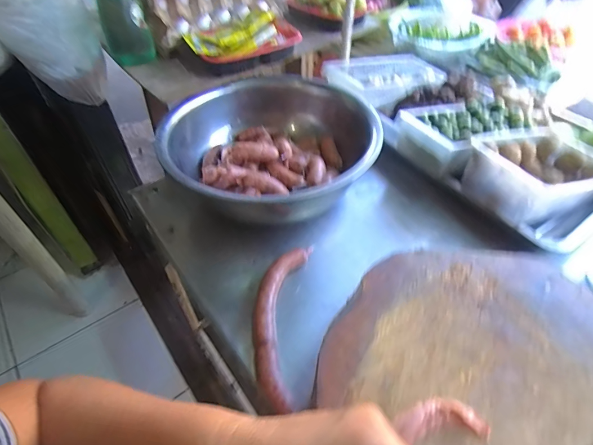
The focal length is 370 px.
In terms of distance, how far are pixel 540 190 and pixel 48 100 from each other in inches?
42.68

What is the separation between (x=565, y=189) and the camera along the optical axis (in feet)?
1.791

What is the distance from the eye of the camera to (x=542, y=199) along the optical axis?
0.553 metres

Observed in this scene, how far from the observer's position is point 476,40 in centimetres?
99.2

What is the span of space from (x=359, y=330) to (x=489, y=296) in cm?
17.0

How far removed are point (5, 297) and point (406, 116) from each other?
146.9 centimetres

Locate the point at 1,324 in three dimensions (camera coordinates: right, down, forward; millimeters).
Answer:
(-1056, 366, 1319)

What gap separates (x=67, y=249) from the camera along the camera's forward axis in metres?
1.296

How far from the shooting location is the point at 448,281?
18.03 inches

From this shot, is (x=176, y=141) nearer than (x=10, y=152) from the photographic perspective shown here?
Yes

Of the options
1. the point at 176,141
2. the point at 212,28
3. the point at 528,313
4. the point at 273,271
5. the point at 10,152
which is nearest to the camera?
the point at 528,313

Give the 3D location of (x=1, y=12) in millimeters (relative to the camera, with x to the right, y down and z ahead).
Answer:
(-519, -370, 649)

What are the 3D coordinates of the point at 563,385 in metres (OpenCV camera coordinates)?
(0.271, 0.166, 0.373)

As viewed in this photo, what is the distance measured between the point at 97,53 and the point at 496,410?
0.970m

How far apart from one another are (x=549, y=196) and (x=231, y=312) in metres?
0.501

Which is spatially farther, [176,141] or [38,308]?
[38,308]

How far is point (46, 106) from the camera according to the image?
944 millimetres

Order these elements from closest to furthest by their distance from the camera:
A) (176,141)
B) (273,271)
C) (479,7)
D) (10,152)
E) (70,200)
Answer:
(273,271) → (176,141) → (10,152) → (70,200) → (479,7)

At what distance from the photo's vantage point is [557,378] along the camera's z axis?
379 millimetres

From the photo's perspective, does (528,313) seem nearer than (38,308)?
Yes

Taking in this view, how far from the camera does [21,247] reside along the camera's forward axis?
1038 mm

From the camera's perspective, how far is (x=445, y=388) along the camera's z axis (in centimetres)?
36.9

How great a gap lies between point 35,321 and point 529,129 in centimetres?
158.5
